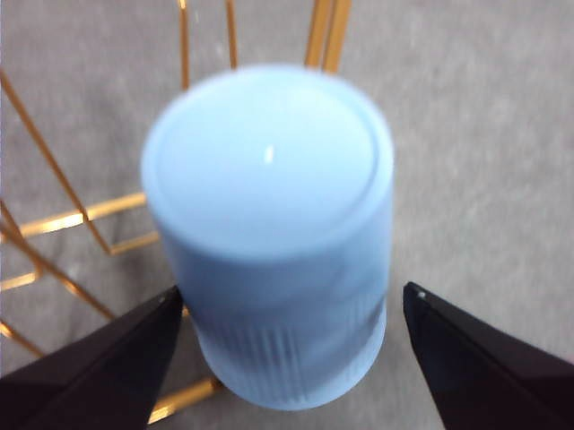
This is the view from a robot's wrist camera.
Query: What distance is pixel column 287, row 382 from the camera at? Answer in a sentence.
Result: Pixel column 287, row 382 lies at roughly 121 millimeters from the camera.
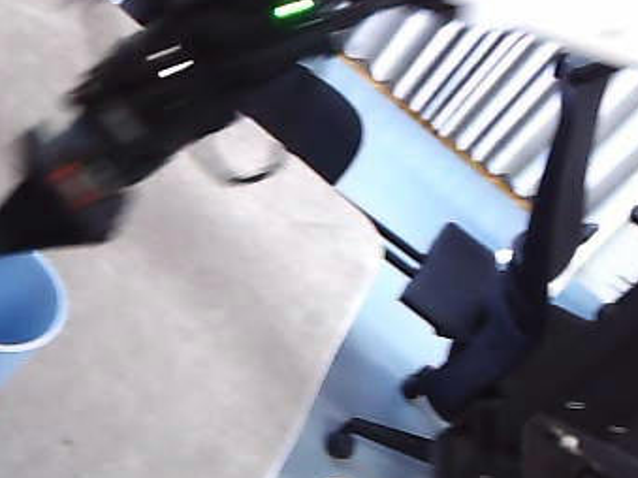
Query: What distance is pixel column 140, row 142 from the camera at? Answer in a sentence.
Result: Pixel column 140, row 142 lies at roughly 400 millimeters from the camera.
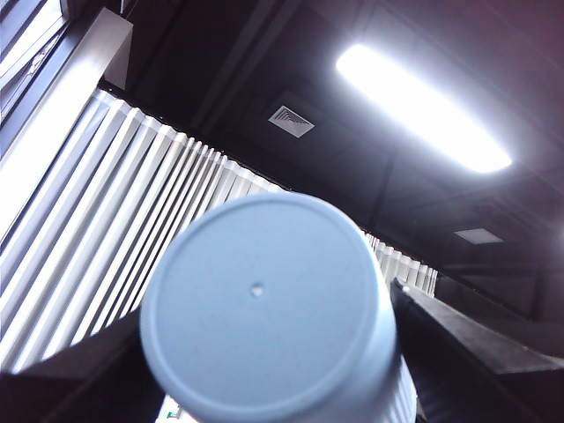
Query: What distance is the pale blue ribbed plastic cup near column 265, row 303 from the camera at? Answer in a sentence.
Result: The pale blue ribbed plastic cup near column 265, row 303 lies at roughly 89 millimeters from the camera.
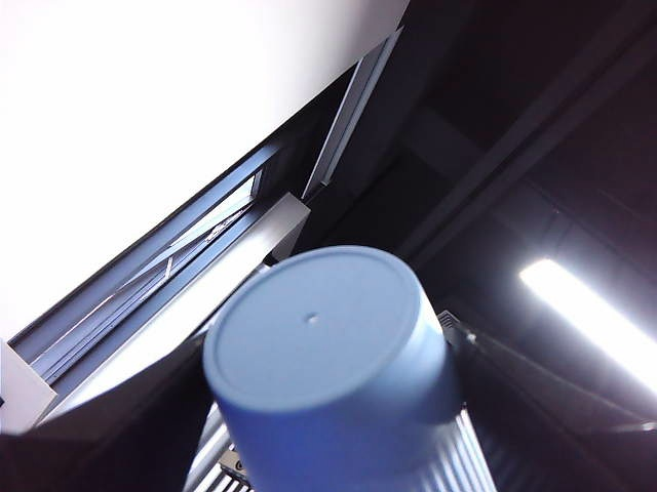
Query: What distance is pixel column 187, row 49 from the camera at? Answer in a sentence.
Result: Pixel column 187, row 49 lies at roughly 918 millimeters from the camera.
